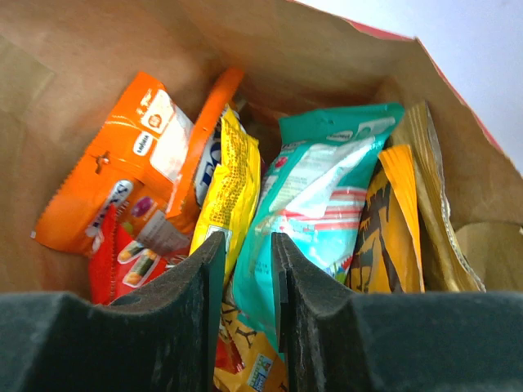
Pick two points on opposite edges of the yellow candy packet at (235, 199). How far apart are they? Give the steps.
Actual span ≈ 3.3 cm
Edges: (207, 192), (256, 204)
Span in the image = √((256 - 207)² + (204 - 192)²) = 50 px
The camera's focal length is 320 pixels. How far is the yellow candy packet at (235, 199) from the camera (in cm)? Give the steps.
Depth = focal length × actual span / span in the image = 320 × 3.3 / 50 = 21.1 cm
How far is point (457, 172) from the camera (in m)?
0.134
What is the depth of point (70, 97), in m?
0.194
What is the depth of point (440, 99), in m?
0.130
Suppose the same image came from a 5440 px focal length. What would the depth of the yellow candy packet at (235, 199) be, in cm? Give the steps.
Depth = focal length × actual span / span in the image = 5440 × 3.3 / 50 = 359.0 cm
